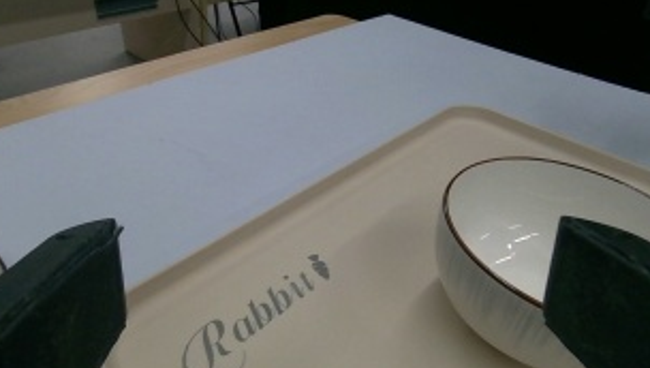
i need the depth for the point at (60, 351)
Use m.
0.065
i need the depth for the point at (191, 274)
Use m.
0.246
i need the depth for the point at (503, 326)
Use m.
0.193
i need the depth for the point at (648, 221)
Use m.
0.237
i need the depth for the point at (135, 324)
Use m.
0.218
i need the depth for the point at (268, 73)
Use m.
0.487
